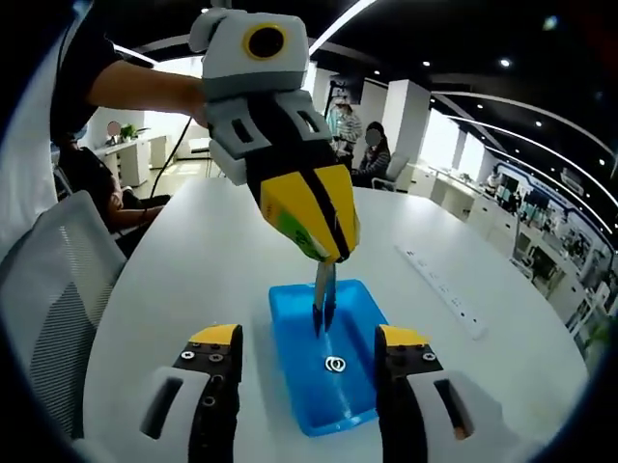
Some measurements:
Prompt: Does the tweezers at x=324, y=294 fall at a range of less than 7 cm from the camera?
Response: No.

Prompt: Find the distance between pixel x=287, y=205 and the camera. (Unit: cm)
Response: 9.1 cm.

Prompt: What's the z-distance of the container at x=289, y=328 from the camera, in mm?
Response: 234 mm.

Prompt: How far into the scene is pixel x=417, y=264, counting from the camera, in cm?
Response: 40.8 cm.

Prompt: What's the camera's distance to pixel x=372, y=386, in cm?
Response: 17.6 cm.

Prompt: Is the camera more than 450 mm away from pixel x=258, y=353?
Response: No.

